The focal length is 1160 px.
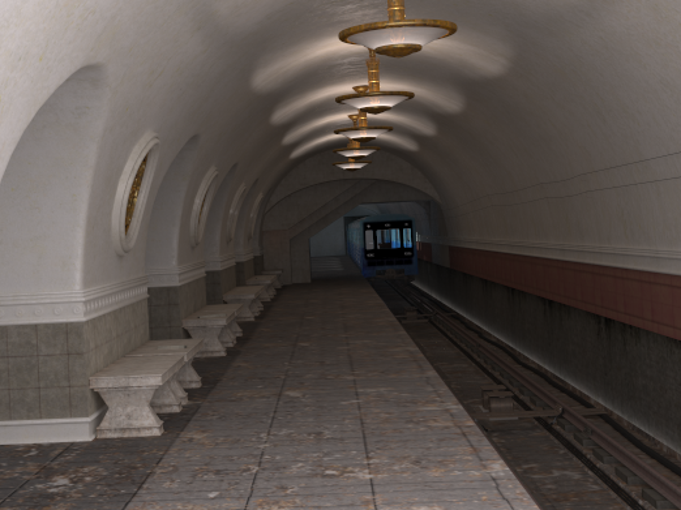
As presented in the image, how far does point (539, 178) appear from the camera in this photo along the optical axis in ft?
60.1

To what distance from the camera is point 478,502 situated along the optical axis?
6812mm

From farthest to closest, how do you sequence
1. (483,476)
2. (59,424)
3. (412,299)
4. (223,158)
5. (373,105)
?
1. (412,299)
2. (223,158)
3. (373,105)
4. (59,424)
5. (483,476)

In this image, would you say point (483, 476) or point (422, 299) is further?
point (422, 299)

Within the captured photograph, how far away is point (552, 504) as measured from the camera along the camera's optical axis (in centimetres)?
1147

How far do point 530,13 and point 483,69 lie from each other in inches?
152

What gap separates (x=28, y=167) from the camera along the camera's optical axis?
9.12 metres

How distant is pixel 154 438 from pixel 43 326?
1.29m

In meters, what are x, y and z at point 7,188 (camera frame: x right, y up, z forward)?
(-2.70, 0.54, 9.21)

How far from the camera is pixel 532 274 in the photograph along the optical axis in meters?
20.7

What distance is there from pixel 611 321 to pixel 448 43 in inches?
169

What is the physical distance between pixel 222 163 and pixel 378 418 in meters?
8.72

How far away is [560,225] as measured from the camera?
17843 millimetres

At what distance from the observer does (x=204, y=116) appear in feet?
44.0

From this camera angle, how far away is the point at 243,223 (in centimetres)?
2730

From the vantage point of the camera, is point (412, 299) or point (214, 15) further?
point (412, 299)

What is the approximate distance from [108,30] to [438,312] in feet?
82.7

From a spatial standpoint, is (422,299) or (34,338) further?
(422,299)

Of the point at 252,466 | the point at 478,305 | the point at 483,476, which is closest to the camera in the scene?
the point at 483,476

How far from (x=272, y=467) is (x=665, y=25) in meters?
4.74

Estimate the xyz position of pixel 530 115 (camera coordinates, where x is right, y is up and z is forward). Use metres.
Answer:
(2.60, 1.93, 16.07)

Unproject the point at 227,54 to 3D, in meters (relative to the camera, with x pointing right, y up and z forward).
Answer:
(-1.14, 2.04, 11.61)

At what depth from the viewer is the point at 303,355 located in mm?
15147
